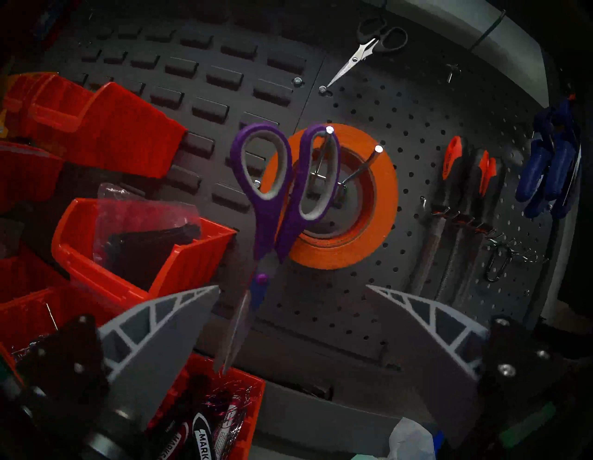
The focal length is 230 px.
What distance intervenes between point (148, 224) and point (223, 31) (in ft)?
0.986

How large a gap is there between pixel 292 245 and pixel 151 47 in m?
0.392

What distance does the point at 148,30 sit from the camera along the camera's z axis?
0.949 ft

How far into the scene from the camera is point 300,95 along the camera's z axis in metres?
0.289

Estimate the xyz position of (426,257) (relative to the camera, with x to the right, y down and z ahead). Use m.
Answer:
(0.166, 0.037, 0.267)

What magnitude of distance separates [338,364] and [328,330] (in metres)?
0.059

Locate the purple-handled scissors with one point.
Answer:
(273, 198)

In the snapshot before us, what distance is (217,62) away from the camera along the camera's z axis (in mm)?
289

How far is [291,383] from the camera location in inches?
12.06

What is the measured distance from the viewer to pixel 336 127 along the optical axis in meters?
0.174

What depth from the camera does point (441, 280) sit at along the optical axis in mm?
267

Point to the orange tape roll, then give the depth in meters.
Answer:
(381,205), 0.178 meters

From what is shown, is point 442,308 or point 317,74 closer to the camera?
point 442,308

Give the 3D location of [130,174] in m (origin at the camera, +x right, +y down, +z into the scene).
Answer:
(-0.232, -0.076, 0.297)

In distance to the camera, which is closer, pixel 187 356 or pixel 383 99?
pixel 187 356

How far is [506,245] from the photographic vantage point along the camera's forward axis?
272mm

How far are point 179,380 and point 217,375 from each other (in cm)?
5.6

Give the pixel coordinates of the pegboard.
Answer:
(417, 128)

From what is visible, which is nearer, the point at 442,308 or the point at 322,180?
the point at 442,308

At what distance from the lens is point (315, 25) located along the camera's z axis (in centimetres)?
28.3
